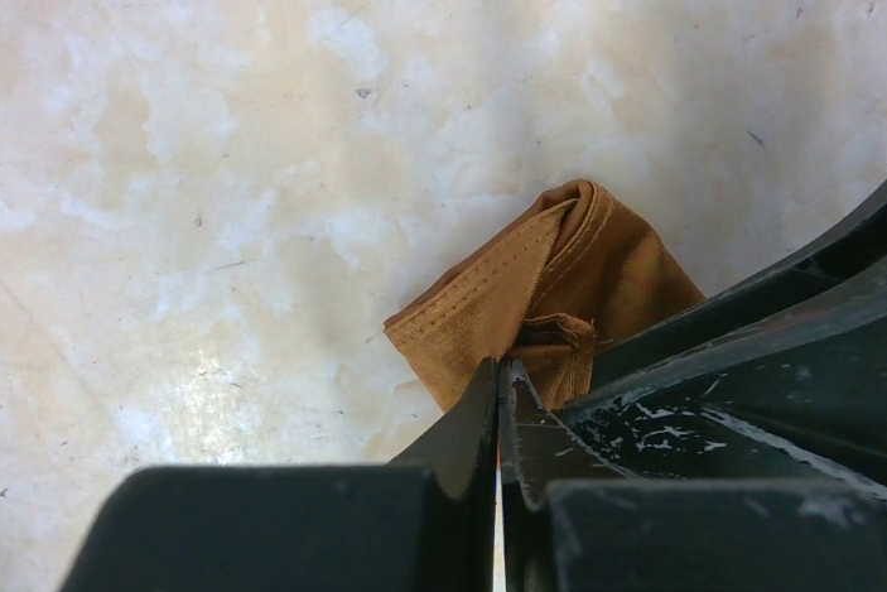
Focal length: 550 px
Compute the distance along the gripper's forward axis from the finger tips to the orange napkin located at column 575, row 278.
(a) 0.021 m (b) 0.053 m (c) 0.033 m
(c)
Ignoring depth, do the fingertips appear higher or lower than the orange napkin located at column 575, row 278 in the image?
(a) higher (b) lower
(b)
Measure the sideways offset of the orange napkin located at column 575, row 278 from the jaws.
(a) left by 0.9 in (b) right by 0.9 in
(b)
